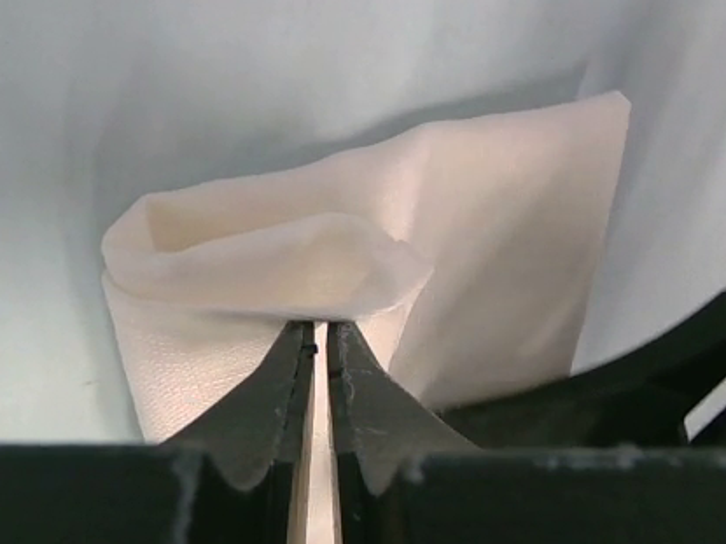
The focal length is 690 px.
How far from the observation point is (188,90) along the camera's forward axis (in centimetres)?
15.0

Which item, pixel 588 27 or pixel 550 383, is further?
pixel 550 383

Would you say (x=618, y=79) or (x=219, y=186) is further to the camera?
(x=618, y=79)

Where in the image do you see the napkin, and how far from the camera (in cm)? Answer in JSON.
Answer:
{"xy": [495, 224], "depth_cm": 23.0}

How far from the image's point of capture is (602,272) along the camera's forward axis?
0.982ft

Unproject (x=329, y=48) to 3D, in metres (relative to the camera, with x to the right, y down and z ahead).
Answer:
(-0.008, -0.055, 0.165)

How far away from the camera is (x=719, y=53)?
0.873ft

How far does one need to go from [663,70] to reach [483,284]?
0.336 ft

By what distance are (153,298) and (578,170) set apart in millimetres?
150

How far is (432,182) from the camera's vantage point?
0.679 feet

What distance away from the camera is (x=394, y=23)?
0.172m

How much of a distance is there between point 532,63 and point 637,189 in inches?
3.88

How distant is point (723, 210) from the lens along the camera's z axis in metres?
0.338

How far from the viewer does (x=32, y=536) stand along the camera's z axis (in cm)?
3.2

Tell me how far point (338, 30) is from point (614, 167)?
0.413 ft

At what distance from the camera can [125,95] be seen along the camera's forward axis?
14.2 centimetres

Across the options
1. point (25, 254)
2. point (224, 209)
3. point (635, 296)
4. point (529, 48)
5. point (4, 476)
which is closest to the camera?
point (4, 476)

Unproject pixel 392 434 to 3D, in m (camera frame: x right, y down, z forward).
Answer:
(0.003, 0.020, 0.084)
